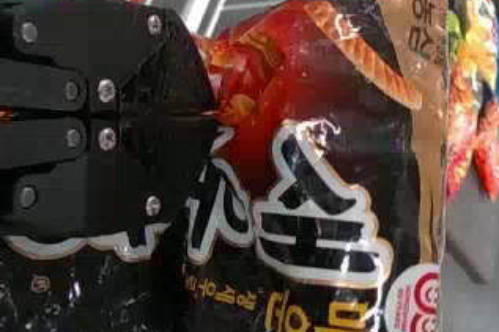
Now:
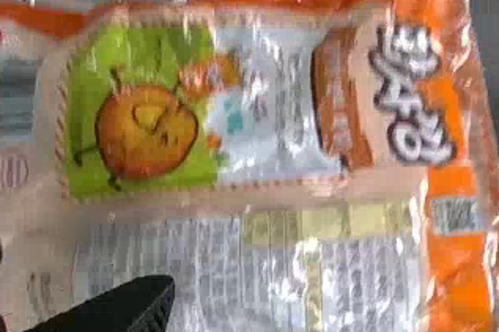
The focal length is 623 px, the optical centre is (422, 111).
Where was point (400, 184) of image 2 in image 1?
out of view
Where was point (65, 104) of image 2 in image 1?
out of view
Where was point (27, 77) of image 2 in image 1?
out of view
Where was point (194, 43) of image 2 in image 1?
out of view
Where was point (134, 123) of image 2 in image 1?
out of view
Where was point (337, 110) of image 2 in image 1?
out of view
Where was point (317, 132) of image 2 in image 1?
out of view
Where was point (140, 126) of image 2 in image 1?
out of view
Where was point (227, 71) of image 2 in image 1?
out of view
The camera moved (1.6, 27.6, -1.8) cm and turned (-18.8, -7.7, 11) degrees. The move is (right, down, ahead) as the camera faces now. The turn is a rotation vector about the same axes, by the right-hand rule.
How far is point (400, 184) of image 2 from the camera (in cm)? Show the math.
Same point in image 1: out of view, so can't triangulate
Estimated depth ~ 22.0 cm
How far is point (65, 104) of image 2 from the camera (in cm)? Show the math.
Same point in image 1: out of view, so can't triangulate
Estimated depth ~ 20.8 cm
